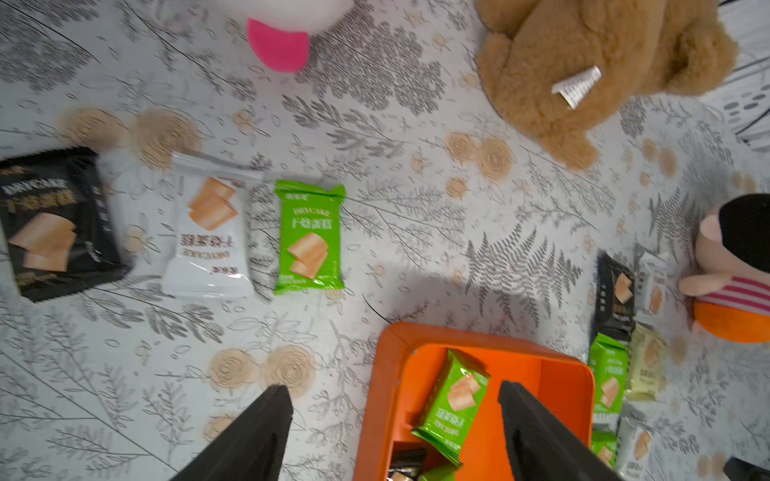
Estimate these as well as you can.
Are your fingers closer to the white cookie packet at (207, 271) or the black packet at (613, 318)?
white cookie packet
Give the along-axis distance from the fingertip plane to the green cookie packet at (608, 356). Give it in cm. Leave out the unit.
15.8
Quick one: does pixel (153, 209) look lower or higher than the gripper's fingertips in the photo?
higher
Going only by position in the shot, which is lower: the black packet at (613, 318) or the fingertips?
the fingertips
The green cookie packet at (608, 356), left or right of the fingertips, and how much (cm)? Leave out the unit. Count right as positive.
25.1
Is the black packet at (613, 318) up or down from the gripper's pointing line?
down
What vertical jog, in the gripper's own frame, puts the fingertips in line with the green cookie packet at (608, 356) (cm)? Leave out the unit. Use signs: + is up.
-16.1
